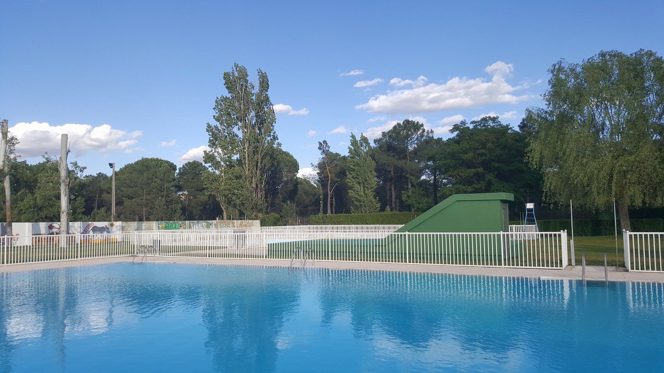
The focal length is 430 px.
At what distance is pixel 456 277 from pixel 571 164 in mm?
12563

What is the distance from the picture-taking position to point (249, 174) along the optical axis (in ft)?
139

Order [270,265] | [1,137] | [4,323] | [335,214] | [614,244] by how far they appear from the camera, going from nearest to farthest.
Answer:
[4,323] → [270,265] → [614,244] → [1,137] → [335,214]

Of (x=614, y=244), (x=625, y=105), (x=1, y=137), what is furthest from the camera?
(x=1, y=137)

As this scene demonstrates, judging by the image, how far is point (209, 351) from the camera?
6.60 m

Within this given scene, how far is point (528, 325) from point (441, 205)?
1064cm

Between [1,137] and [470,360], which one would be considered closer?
[470,360]

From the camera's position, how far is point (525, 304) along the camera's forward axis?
931 centimetres

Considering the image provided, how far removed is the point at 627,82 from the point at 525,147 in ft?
72.1

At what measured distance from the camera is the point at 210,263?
688 inches

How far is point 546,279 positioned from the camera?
12086mm

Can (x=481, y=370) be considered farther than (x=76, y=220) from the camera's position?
No

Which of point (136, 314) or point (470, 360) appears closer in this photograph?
point (470, 360)

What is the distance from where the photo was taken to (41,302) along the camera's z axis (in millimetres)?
10359

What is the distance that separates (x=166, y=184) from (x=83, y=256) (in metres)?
44.5

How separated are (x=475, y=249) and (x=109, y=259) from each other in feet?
51.1

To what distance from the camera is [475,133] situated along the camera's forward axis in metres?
45.1

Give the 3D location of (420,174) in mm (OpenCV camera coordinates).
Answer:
(12717, -1691, 61812)

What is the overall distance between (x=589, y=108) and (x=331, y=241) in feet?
49.7

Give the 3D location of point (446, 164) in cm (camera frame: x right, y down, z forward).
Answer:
(1196, -228, 4516)

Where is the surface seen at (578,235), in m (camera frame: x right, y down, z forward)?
(20.39, 4.04, 35.81)

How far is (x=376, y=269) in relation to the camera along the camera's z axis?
14.6m

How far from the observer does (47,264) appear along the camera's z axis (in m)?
17.7
